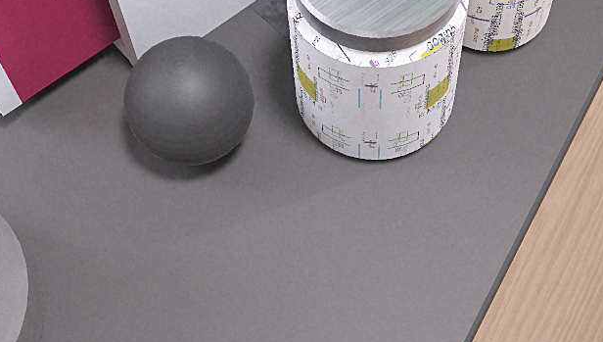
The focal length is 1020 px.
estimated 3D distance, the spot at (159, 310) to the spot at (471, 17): 0.224 metres
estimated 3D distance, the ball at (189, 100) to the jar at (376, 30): 0.104 metres
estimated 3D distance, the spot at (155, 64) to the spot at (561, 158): 0.221 metres
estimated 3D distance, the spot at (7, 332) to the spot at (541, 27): 0.326 metres
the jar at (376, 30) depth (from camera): 0.448 metres
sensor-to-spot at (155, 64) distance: 0.506 metres
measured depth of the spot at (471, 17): 0.547 metres
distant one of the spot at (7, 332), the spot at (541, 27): the spot at (541, 27)
